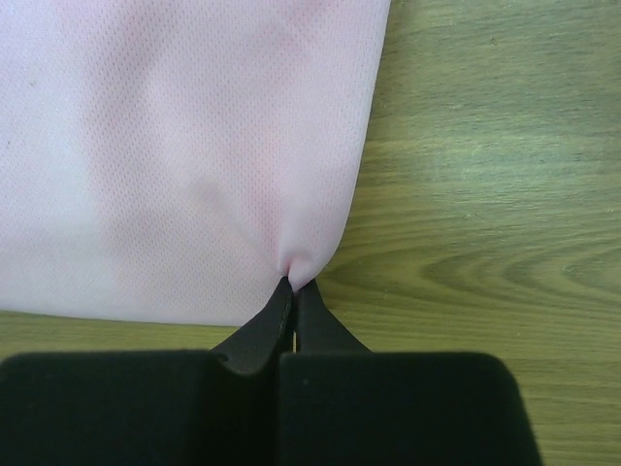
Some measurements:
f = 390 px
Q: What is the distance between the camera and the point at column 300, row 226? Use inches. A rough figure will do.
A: About 5 inches
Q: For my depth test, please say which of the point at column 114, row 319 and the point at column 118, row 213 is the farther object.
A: The point at column 114, row 319
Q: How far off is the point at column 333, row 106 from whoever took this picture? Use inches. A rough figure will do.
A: About 4 inches
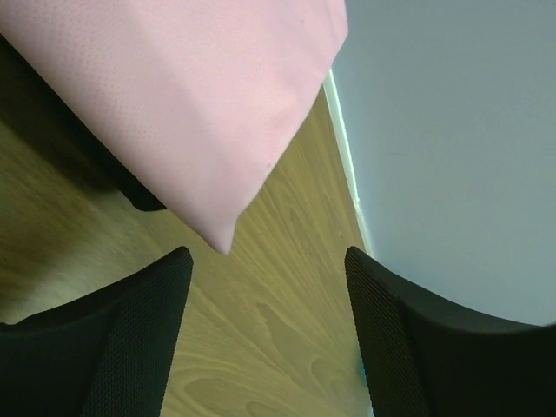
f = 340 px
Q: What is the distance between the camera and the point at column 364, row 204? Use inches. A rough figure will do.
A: About 22 inches
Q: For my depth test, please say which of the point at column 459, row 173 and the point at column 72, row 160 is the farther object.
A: The point at column 459, row 173
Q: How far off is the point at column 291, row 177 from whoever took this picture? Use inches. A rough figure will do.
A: About 13 inches
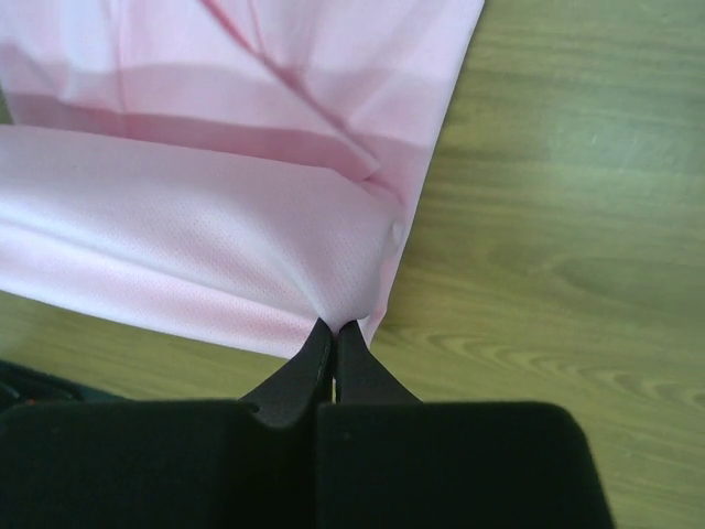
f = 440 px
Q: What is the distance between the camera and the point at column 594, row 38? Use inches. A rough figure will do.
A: About 6 inches
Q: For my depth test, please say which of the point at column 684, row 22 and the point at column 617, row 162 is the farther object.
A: The point at column 617, row 162
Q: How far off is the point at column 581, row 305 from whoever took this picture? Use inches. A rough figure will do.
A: About 9 inches
